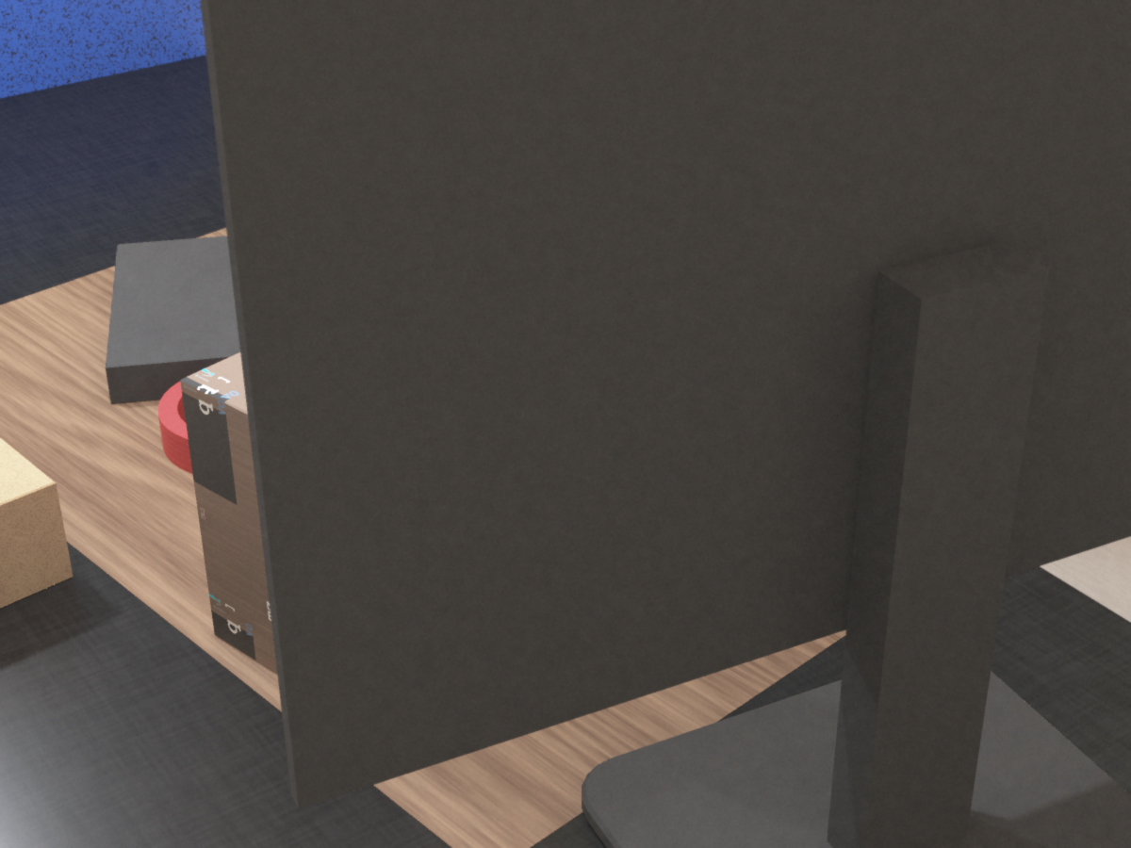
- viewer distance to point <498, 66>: 51.5 centimetres.
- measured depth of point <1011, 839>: 75.5 centimetres.
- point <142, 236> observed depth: 132.5 centimetres.
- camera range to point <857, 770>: 71.6 centimetres.
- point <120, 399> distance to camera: 110.3 centimetres.
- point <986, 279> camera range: 61.1 centimetres.
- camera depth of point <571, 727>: 83.5 centimetres.
